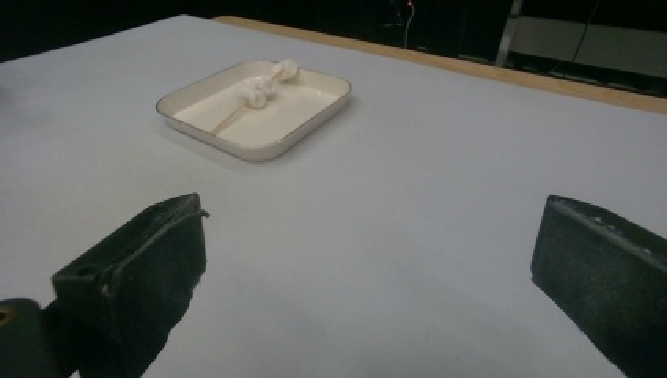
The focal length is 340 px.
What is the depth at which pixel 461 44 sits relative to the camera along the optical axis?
5.416 ft

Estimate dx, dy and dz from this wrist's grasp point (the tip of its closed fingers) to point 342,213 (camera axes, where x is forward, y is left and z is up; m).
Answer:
(0.119, 0.003, -0.010)

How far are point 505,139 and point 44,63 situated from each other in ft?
1.919

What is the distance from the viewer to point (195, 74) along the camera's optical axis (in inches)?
16.61

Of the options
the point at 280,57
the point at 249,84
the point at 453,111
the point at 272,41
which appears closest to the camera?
the point at 453,111

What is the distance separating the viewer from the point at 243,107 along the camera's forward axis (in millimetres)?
349

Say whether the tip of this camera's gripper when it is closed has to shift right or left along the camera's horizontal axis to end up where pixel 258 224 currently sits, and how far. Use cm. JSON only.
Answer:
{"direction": "left", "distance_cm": 5.8}

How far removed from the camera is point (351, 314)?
0.576ft

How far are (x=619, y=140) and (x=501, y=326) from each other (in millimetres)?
229

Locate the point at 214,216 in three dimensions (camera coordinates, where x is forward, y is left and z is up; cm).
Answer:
(23.1, 8.0, -1.9)

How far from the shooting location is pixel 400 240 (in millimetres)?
212

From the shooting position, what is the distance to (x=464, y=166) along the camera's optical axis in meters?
0.267

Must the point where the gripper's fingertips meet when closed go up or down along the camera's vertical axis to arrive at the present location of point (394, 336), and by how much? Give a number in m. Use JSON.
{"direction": "down", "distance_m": 0.065}

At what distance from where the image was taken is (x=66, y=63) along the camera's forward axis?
46.4cm

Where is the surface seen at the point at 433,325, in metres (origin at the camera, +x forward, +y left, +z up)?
(0.170, -0.050, -0.068)

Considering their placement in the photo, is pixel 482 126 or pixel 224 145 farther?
pixel 482 126

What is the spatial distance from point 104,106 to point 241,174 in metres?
0.211

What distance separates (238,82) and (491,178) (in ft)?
0.951

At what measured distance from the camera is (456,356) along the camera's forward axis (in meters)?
0.158

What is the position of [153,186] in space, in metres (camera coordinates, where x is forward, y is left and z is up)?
(0.257, 0.136, 0.002)

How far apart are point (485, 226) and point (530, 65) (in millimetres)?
1769

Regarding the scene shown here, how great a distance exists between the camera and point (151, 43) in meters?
0.523

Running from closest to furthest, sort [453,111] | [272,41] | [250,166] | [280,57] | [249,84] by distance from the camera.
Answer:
1. [250,166]
2. [453,111]
3. [249,84]
4. [280,57]
5. [272,41]

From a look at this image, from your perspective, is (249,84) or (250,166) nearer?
(250,166)

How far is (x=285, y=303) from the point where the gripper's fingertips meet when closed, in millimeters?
94

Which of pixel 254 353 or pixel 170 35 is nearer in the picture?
pixel 254 353

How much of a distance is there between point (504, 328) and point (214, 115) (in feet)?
0.982
